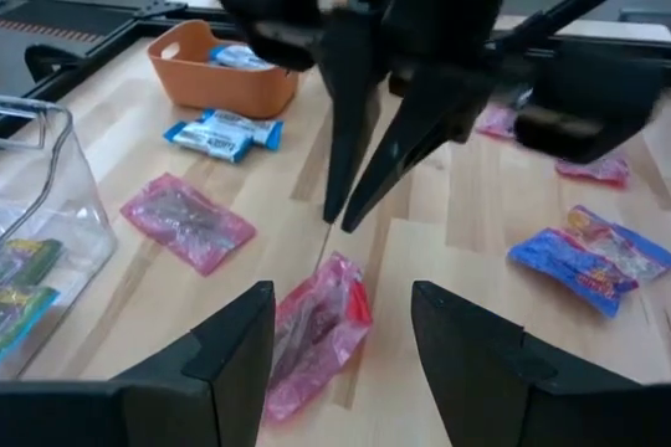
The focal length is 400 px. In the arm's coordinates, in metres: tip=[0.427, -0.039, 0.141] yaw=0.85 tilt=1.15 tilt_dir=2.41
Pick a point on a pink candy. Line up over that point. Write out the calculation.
Pink candy: pixel (313, 328)
Where the gripper would land: below the image
Offset right in the image ≈ -0.006 m
Offset up in the image ≈ 0.075 m
Image right, in the arm's axes = (cos(yaw), sin(yaw)) = (cos(0.85), sin(0.85)) = (0.660, 0.751)
Image up, in the arm's axes = (-sin(yaw), cos(yaw)) = (-0.751, 0.660)
Move = offset right · image right + offset up · image up = -0.006 · (0.660, 0.751) + 0.075 · (-0.751, 0.660) = (-0.060, 0.045) m
Goal = tip + move = (0.427, -0.039) + (-0.060, 0.045) = (0.367, 0.006) m
Distance to move = √((-0.060)² + 0.045²) = 0.075 m
Lined up to begin with (within 0.02 m)? 0.075 ≥ 0.02, so no
